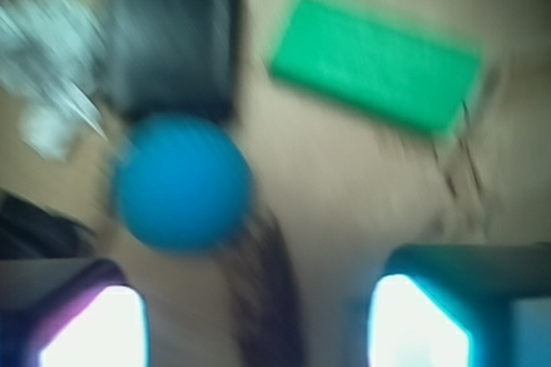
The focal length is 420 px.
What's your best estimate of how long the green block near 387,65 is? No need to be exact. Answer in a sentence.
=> Tip to tip, the green block near 387,65 measures about 6 centimeters.
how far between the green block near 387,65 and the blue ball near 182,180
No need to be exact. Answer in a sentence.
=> The blue ball near 182,180 lies at a distance from the green block near 387,65 of about 7 centimeters.
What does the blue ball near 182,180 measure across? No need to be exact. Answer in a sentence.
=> The real-world width of the blue ball near 182,180 is close to 4 centimeters.
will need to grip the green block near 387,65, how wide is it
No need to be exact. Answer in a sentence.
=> Side to side, the width of the green block near 387,65 is about 3 centimeters.
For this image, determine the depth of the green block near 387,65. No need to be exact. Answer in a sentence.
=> The estimated depth of the green block near 387,65 from the camera is 12 centimeters.
